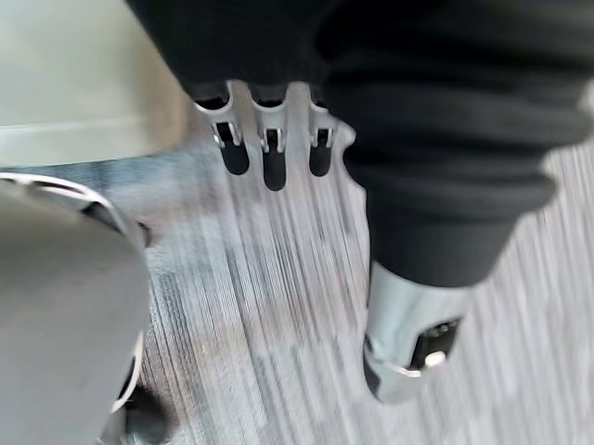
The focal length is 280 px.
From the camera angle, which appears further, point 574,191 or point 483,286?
point 574,191

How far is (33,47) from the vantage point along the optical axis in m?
0.212

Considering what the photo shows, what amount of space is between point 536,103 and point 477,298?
869 mm

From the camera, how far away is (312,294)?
650mm

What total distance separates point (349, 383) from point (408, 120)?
739 mm

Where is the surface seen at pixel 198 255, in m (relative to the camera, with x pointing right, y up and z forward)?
(-0.212, -0.052, 0.559)

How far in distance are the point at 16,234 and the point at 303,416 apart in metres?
0.673

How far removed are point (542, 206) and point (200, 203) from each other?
565mm

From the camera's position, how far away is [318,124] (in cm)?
13.3

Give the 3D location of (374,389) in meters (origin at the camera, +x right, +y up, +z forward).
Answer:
(0.030, -0.070, 0.122)

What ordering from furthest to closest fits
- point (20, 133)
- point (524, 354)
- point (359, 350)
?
point (524, 354), point (359, 350), point (20, 133)

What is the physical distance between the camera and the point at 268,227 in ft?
2.019

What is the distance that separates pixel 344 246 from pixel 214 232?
30.5 cm

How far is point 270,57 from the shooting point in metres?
0.073

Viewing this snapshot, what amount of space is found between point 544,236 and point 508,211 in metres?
1.091

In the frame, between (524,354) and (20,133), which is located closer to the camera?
(20,133)

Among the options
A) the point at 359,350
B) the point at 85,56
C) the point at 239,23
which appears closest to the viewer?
the point at 239,23

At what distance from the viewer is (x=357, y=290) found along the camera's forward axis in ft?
2.292

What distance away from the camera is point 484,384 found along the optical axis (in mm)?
791

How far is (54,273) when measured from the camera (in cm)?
13.3

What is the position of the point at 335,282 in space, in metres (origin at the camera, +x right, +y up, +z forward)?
(0.073, -0.127, 0.673)

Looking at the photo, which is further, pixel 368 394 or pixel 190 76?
pixel 368 394

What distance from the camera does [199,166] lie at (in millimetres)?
563
